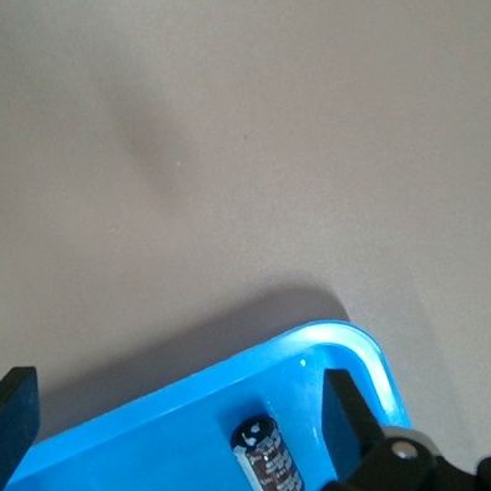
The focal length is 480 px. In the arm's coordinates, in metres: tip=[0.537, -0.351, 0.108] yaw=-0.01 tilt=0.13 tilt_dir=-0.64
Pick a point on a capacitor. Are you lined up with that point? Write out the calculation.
Capacitor: pixel (261, 450)
Going straight down, the gripper lands at: (171, 288)
Gap right in the picture ≈ 0.046 m
Gap up in the picture ≈ -0.087 m
Picture right, in the arm's axes = (cos(yaw), sin(yaw)) = (cos(-0.01), sin(-0.01)) = (1.000, -0.010)
Picture up, in the arm's axes = (-sin(yaw), cos(yaw)) = (0.010, 1.000)
Move = gap right * picture right + gap up * picture up = 0.046 * (1.000, -0.010) + (-0.087) * (0.010, 1.000) = (0.045, -0.087) m
New position = tip + move = (0.537, -0.351) + (0.045, -0.087) = (0.582, -0.438) m
Distance to move = sqrt(0.045^2 + (-0.087)^2) = 0.098 m
Lined up (within 0.02 m)? 0.098 >= 0.02, so no
